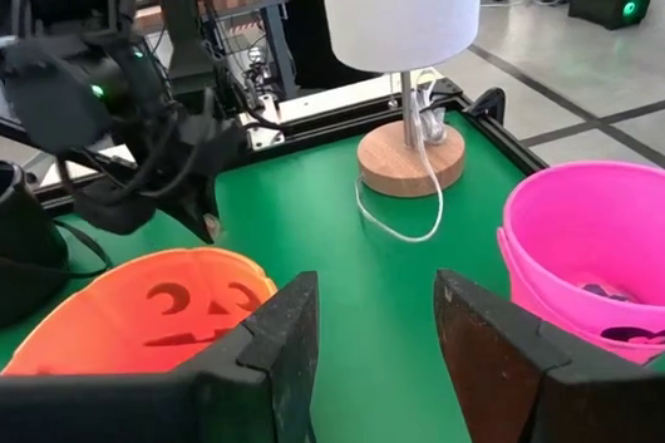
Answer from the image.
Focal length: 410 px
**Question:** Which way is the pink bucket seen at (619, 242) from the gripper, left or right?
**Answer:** right

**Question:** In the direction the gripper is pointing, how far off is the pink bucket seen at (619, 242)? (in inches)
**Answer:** around 8.7 inches

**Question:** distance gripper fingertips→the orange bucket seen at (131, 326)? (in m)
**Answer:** around 0.279 metres

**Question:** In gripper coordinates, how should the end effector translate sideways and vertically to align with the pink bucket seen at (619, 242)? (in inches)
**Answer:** 9.1 inches to the right / 3.1 inches down

